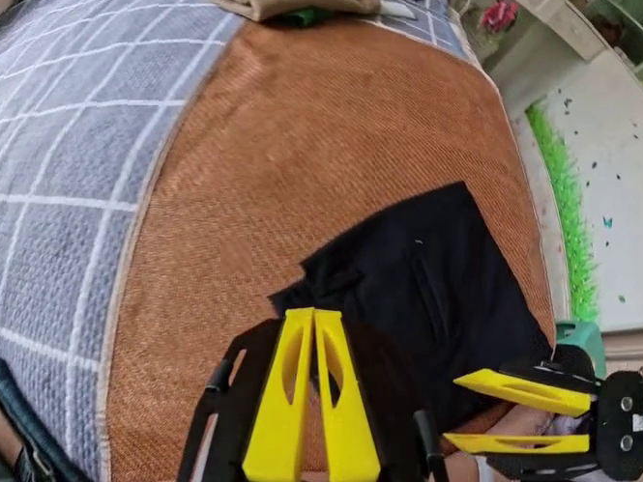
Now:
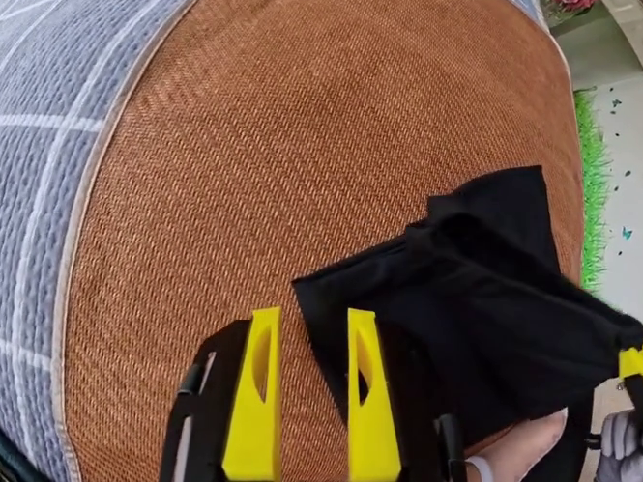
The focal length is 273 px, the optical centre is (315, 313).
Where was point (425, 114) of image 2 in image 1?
[355, 170]
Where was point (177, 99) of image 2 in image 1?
[184, 188]
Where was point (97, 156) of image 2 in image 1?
[136, 227]
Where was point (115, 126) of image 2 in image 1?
[146, 207]
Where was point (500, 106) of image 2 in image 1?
[423, 145]
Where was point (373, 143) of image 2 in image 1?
[317, 199]
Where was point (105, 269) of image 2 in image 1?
[144, 298]
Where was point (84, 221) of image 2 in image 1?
[129, 268]
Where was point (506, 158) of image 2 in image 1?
[432, 184]
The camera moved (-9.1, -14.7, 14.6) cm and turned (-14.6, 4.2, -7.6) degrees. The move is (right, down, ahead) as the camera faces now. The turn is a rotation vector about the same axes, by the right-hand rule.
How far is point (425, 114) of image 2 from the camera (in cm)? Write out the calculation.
Match in image 1: (355, 170)
Lens distortion: too large to triangulate
Depth by eye ≈ 42.5 cm
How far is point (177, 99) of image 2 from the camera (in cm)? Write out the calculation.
Match in image 1: (184, 188)
Lens distortion: too large to triangulate
Depth by eye ≈ 31.0 cm
